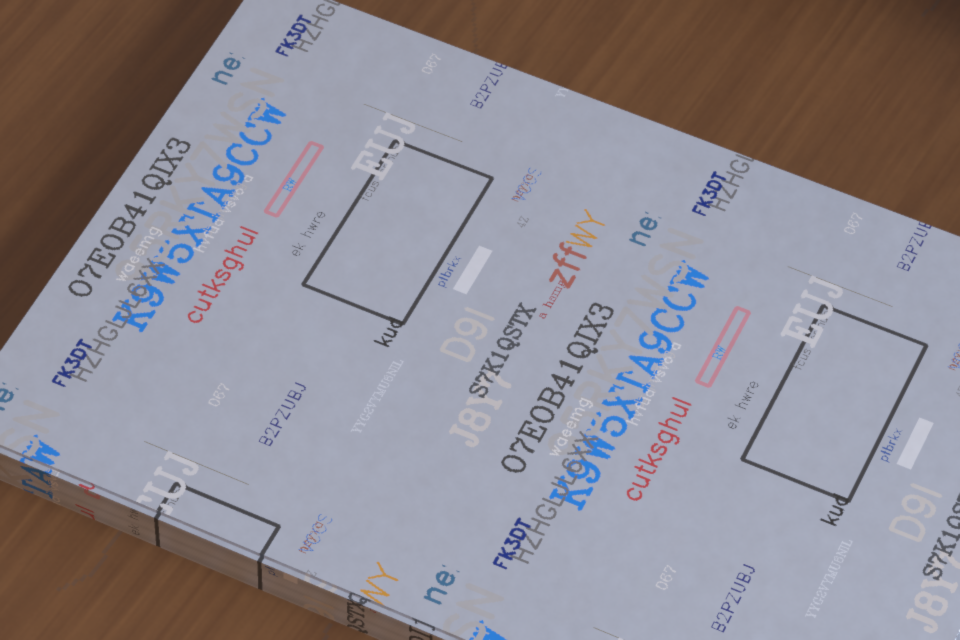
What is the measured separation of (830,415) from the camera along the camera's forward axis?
25.77 inches

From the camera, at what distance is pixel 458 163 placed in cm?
68.7

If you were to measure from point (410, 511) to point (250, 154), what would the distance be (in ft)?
0.282

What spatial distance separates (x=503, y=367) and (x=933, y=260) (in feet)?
0.275

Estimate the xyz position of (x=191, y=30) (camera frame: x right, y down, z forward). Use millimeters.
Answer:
(-57, -57, 718)

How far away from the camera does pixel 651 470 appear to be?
0.646 m

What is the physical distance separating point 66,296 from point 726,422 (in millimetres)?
122

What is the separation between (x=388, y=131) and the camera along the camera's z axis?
69.1cm

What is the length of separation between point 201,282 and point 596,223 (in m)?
0.074

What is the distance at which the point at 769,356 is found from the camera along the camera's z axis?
662 millimetres

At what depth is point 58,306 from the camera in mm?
664

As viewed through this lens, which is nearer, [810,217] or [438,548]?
[438,548]

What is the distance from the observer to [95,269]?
0.670m

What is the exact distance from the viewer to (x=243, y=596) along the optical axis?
0.640m

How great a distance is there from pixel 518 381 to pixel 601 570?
4.3cm

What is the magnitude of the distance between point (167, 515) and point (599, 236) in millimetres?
99

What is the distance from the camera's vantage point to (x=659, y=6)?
725mm

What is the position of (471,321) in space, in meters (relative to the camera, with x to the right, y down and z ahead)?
(-0.002, 0.000, 0.665)

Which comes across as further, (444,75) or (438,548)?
(444,75)

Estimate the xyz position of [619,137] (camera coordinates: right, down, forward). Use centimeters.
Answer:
(2.6, -3.5, 69.2)
